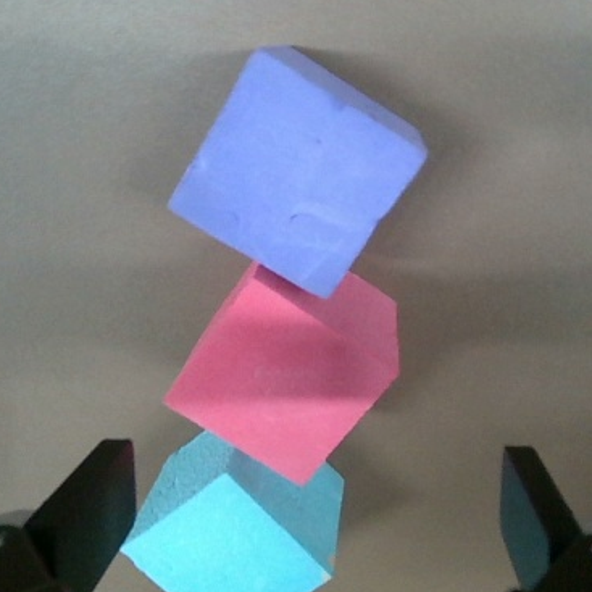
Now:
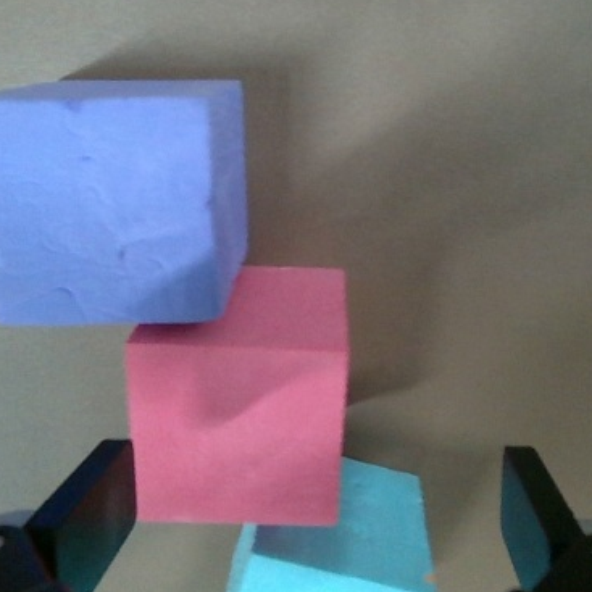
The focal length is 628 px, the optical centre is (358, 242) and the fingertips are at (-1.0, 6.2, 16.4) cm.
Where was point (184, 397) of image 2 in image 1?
[264, 338]
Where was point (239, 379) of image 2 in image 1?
[311, 347]
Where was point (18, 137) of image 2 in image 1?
[284, 99]
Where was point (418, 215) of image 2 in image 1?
[474, 298]
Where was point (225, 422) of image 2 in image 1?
[279, 371]
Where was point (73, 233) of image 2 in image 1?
[271, 182]
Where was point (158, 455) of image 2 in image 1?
[215, 365]
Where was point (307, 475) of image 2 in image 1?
[307, 440]
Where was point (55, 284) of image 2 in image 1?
[231, 208]
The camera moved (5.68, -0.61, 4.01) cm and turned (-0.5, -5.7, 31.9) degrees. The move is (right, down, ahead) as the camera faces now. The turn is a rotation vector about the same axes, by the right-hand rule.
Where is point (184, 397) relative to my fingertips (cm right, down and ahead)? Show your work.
In image 1: (264, 338)
Lens distortion: small
With the camera's turn undone = (264, 338) rotated by (0.5, 5.7, -31.9) degrees = (387, 350)
Disparity in x = 387 − 184 = 203 px
Pixels from centre = 387 − 358 = 29 px
Depth = (focal length × move right − pixels from centre × move ahead) ÷ disparity = (628 × 5.68 − 29 × 4.01) ÷ 203 = (3567.04 − 116.29) ÷ 203 = 3450.75 ÷ 203 = 17.0 cm
Right of the camera = (x − centre x) × depth ÷ focal length = (184 − 358) × 17.0 ÷ 628 = -4.7 cm
Down from the camera = (y − centre y) × depth ÷ focal length = (397 − 242) × 17.0 ÷ 628 = 4.2 cm
From the fingertips = (right, down, depth) − fingertips = (-4.7, 4.2, 17.0) − (-1.0, 6.2, 16.4) = (-3.7, -2.0, 0.6) cm
Between the fingers? no
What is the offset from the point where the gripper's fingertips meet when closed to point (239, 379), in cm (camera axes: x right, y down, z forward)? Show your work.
In image 1: (311, 347)
Lens distortion: small
With the camera's turn undone = (311, 347) rotated by (0.5, 5.7, -31.9) degrees = (432, 334)
Disparity in x = 432 − 239 = 193 px
Pixels from centre = 432 − 358 = 74 px
Depth = (focal length × move right − pixels from centre × move ahead) ÷ disparity = (628 × 5.68 − 74 × 4.01) ÷ 193 = (3567.04 − 296.74) ÷ 193 = 3270.3 ÷ 193 = 16.9 cm
Right of the camera = (x − centre x) × depth ÷ focal length = (239 − 358) × 16.9 ÷ 628 = -3.2 cm
Down from the camera = (y − centre y) × depth ÷ focal length = (379 − 242) × 16.9 ÷ 628 = 3.7 cm
From the fingertips = (right, down, depth) − fingertips = (-3.2, 3.7, 16.9) − (-1.0, 6.2, 16.4) = (-2.2, -2.5, 0.5) cm
Between the fingers? no
